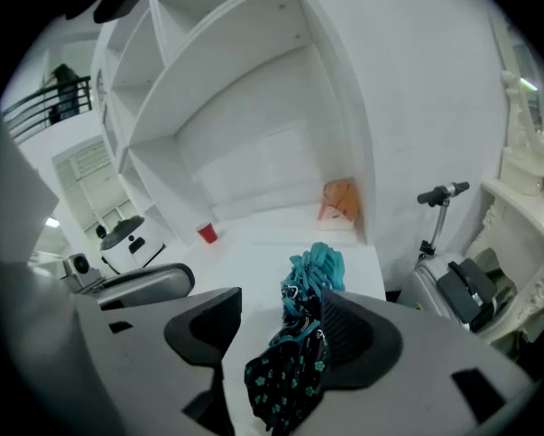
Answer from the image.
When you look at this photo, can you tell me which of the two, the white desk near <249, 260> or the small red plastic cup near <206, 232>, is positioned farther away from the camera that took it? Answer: The small red plastic cup.
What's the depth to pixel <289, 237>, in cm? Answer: Approx. 40.5 cm.
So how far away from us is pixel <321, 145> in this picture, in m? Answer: Approx. 0.424 m.
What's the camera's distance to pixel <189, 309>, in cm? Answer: Approx. 6.4 cm.
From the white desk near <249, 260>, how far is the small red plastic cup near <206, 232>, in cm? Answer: Approx. 27.0 cm.
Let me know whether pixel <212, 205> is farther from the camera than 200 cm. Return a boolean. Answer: False
